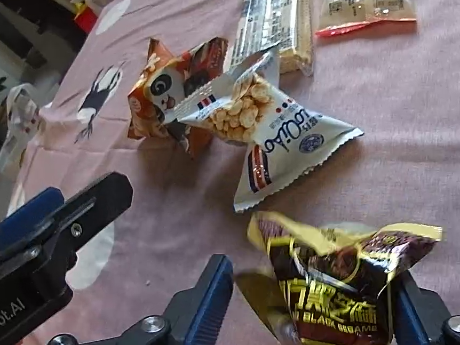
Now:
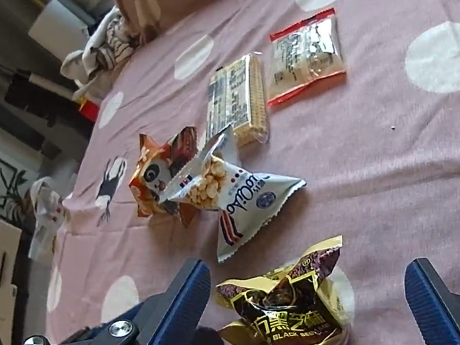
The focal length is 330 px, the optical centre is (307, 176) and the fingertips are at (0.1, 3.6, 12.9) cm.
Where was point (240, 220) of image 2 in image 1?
[275, 162]
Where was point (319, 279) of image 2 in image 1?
[397, 268]
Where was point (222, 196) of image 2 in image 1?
[262, 127]
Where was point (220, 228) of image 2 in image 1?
[245, 167]
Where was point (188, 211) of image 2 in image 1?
[200, 140]
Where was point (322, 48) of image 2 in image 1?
out of view
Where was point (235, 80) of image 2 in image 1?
[278, 1]
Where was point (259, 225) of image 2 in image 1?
[297, 173]
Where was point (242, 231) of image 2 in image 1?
[273, 176]
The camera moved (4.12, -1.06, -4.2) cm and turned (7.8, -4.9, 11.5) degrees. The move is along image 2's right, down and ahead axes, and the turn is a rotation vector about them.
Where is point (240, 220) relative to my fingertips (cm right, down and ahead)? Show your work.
Match in image 1: (275, 162)
Lens distortion: small
Corrected for the turn = (275, 162) rotated by (-7.8, 4.9, -11.5) degrees = (305, 211)
Disparity in x = 305 − 240 = 65 px
Pixels from centre = 305 − 307 = -2 px
Depth = (focal length × move right − pixels from centre × move ahead) ÷ disparity = (330 × 4.12 − (-2) × (-4.2)) ÷ 65 = (1359.6 − 8.4) ÷ 65 = 1351.2 ÷ 65 = 20.8 cm
Right of the camera = (x − centre x) × depth ÷ focal length = (240 − 307) × 20.8 ÷ 330 = -4.2 cm
Down from the camera = (y − centre y) × depth ÷ focal length = (220 − 176) × 20.8 ÷ 330 = 2.8 cm
Offset = (right, down, depth) − fingertips = (-4.2, 2.8, 20.8) − (0.1, 3.6, 12.9) = (-4.3, -0.8, 7.9) cm
Is that point where the fingertips would close? no
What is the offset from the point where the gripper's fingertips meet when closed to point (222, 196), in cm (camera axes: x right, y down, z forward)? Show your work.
Match in image 1: (262, 127)
Lens distortion: small
Corrected for the turn = (262, 127) rotated by (-7.8, 4.9, -11.5) degrees = (286, 179)
Disparity in x = 286 − 222 = 64 px
Pixels from centre = 286 − 307 = -21 px
Depth = (focal length × move right − pixels from centre × move ahead) ÷ disparity = (330 × 4.12 − (-21) × (-4.2)) ÷ 64 = (1359.6 − 88.2) ÷ 64 = 1271.4 ÷ 64 = 19.9 cm
Right of the camera = (x − centre x) × depth ÷ focal length = (222 − 307) × 19.9 ÷ 330 = -5.1 cm
Down from the camera = (y − centre y) × depth ÷ focal length = (196 − 176) × 19.9 ÷ 330 = 1.2 cm
Offset = (right, down, depth) − fingertips = (-5.1, 1.2, 19.9) − (0.1, 3.6, 12.9) = (-5.2, -2.4, 7.0) cm
Is that point where the fingertips would close? no
